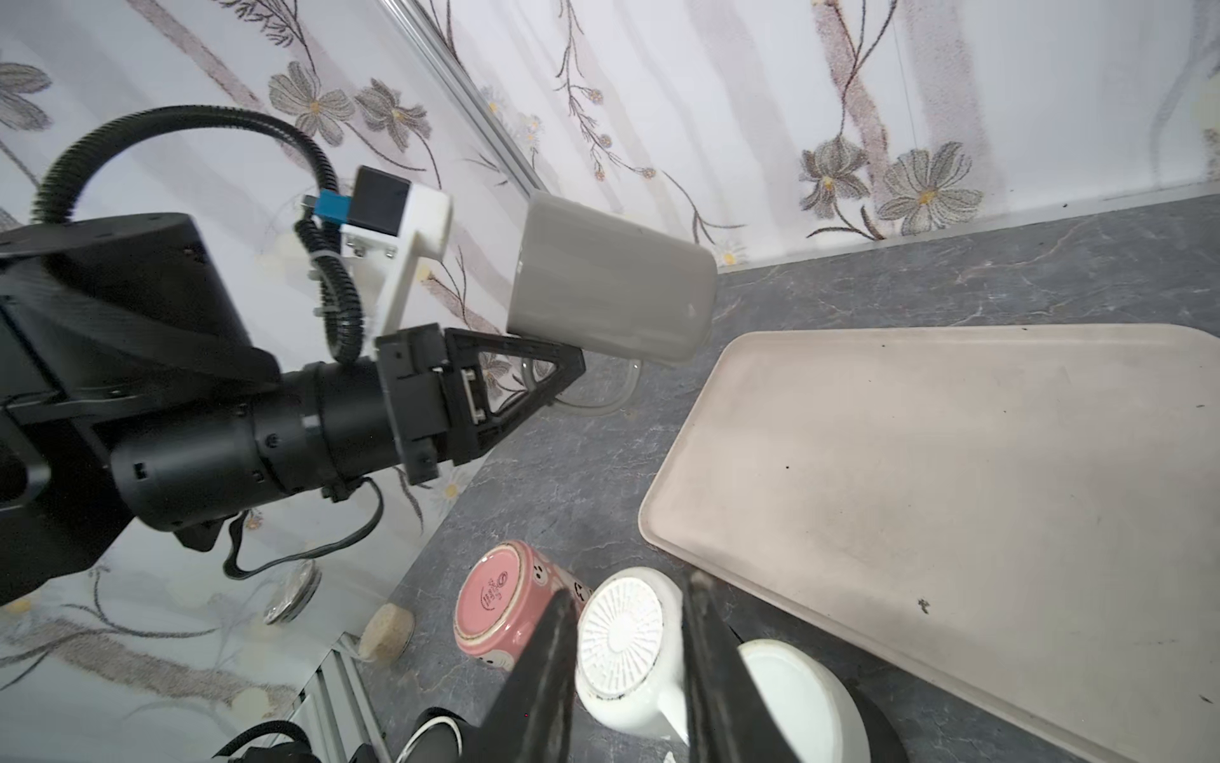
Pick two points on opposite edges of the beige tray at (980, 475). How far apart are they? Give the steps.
Actual size ≈ 27.2 cm
Edges: (929, 329), (929, 680)
Size in the image = 680 − 329 = 351 px
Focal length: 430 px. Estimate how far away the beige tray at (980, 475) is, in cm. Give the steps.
Depth = focal length × actual size / size in the image = 430 × 27.2 / 351 = 33.3 cm
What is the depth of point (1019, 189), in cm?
45.0
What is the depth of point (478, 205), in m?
0.78
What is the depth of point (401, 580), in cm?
69.4
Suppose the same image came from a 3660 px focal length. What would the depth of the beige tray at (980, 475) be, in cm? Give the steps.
Depth = focal length × actual size / size in the image = 3660 × 27.2 / 351 = 283.6 cm
